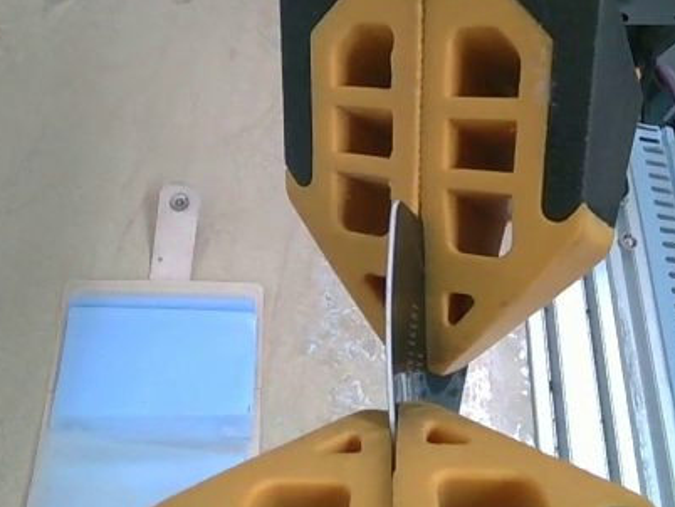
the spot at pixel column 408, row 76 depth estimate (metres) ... 0.097
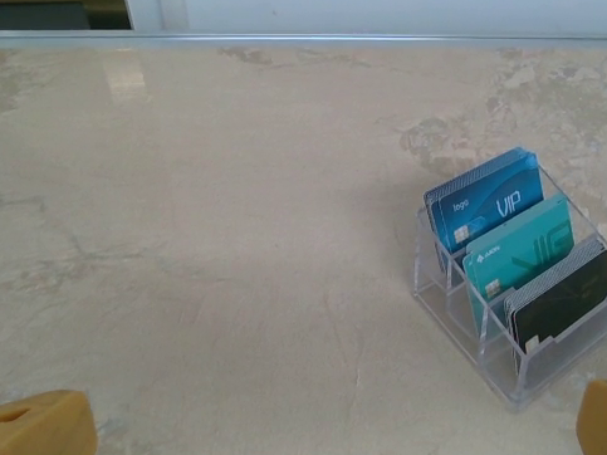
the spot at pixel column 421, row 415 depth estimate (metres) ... 0.280
